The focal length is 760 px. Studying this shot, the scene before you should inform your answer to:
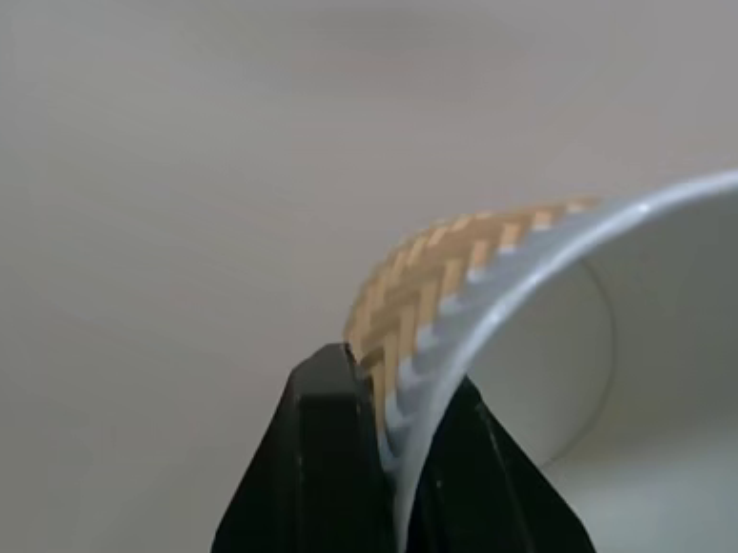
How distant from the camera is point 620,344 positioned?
5.46 inches

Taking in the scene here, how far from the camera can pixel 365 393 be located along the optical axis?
0.242 ft

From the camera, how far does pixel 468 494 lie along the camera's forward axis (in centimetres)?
6.4

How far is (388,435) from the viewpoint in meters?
0.069

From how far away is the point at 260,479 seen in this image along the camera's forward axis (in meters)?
0.069

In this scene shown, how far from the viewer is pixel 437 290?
3.07 inches

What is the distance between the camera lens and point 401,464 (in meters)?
0.067

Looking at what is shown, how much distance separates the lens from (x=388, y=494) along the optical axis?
6.5 centimetres

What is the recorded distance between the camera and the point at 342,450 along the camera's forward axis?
0.215ft
